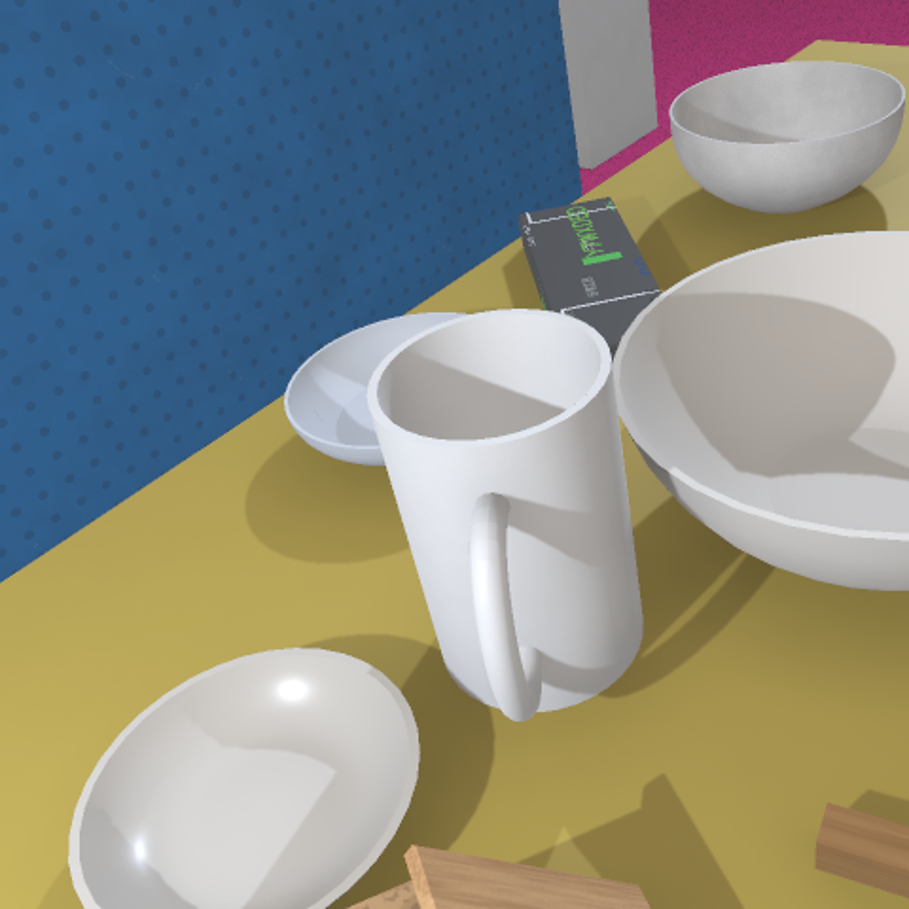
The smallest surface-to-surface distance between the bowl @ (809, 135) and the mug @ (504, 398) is 10.6 in.
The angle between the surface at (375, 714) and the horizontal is 47 degrees.
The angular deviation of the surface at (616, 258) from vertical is 90 degrees.
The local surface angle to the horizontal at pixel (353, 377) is 38 degrees.
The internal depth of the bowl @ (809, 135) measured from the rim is 2.0 in.
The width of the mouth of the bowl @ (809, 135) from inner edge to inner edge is 5.1 in.
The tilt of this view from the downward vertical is 54 degrees.
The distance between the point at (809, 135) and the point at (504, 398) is 15.7 in.
